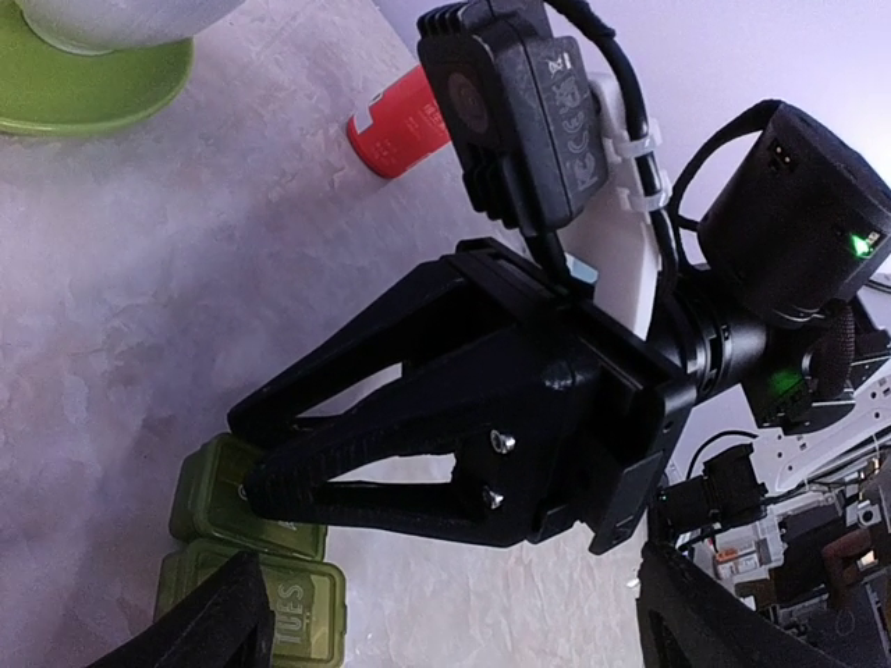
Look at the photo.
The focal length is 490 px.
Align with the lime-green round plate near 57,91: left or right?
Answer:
left
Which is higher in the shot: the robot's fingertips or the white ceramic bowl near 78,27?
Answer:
the white ceramic bowl near 78,27
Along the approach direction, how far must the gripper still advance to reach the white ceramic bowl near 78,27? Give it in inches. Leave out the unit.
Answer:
3.0
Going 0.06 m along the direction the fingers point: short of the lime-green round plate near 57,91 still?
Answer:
yes
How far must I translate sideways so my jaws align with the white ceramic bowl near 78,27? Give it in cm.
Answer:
left by 12.0
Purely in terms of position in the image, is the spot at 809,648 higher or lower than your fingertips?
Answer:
lower
